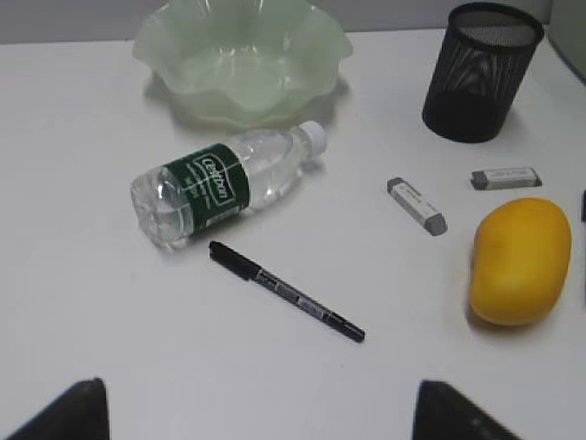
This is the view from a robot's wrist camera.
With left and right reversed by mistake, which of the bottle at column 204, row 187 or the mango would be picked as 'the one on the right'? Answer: the bottle
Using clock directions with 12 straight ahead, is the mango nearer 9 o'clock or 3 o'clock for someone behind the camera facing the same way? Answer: 3 o'clock
